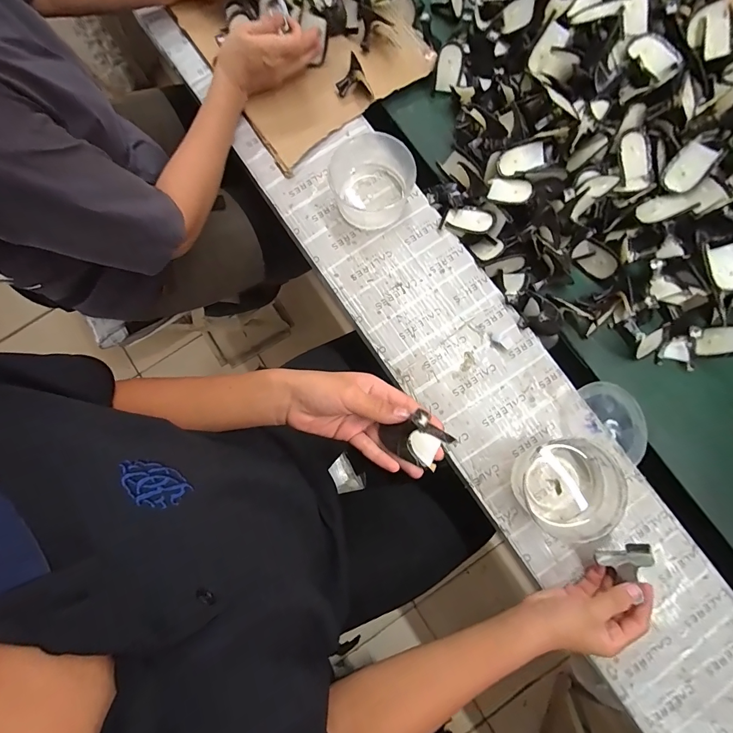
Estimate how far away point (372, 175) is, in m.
0.501
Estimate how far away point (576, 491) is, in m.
0.432
